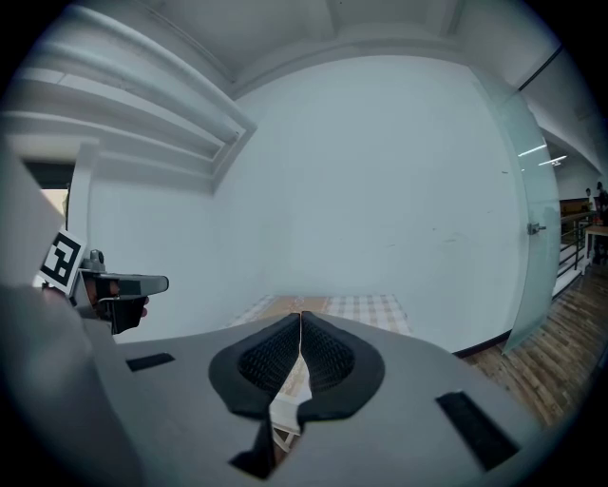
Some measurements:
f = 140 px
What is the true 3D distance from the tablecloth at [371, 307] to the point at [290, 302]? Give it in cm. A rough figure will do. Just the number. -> 43
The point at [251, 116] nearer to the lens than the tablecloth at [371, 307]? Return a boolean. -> False
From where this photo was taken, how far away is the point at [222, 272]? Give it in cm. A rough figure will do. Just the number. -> 111
